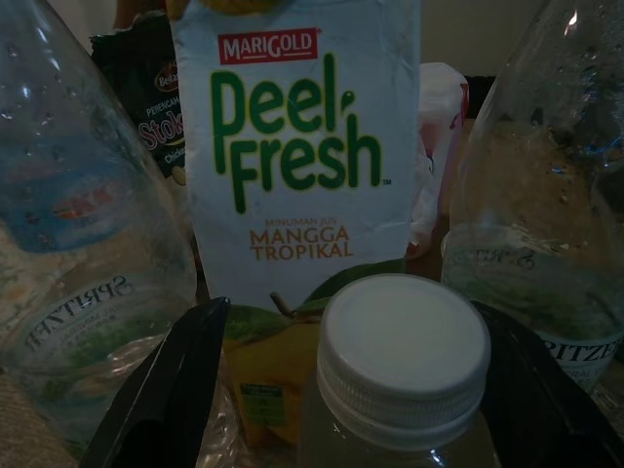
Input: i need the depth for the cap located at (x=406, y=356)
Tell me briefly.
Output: I'd say 0.074 meters.
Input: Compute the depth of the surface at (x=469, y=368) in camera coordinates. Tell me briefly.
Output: Maybe 0.075 meters.
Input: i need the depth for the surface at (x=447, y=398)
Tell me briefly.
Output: About 0.072 meters.
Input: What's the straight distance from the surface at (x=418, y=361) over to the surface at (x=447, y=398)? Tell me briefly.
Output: About 0.008 meters.
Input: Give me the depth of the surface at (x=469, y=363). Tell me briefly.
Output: About 0.076 meters from the camera.
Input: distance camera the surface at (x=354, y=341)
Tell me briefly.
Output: About 0.075 meters from the camera.
